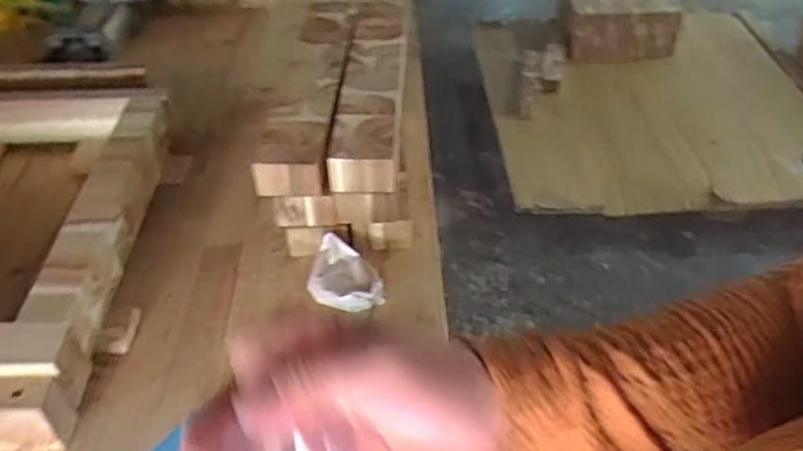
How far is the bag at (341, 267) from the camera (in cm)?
66.0
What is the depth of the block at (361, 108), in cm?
76.0
